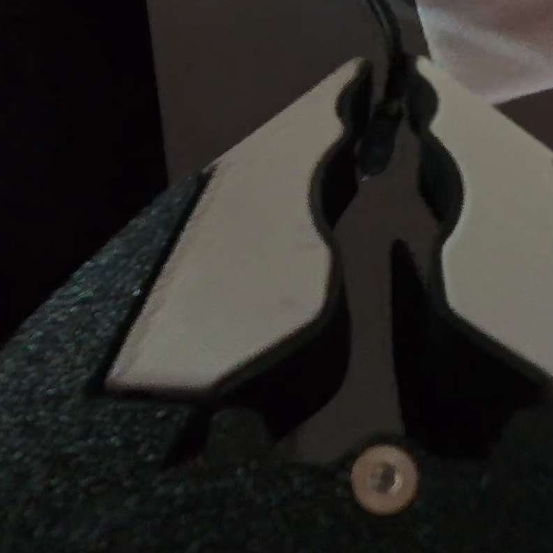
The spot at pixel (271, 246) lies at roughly 8.5 cm from the camera.
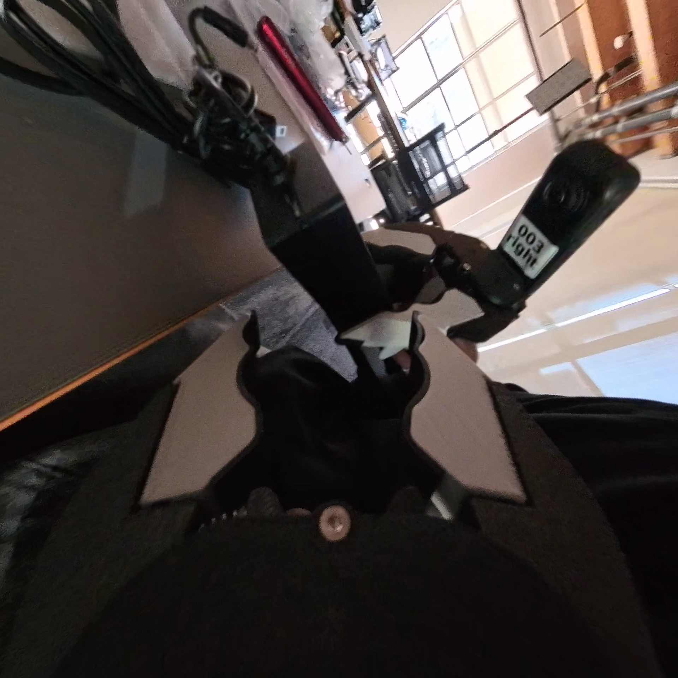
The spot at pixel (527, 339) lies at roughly 207.6 cm from the camera.
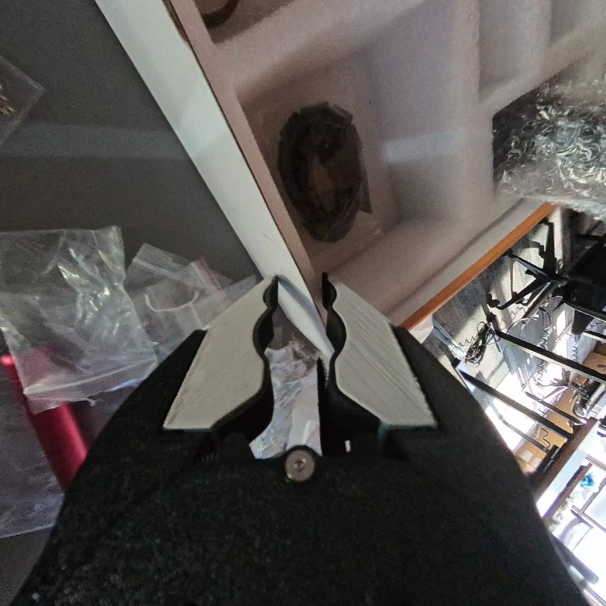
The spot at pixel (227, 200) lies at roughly 13.3 cm from the camera.
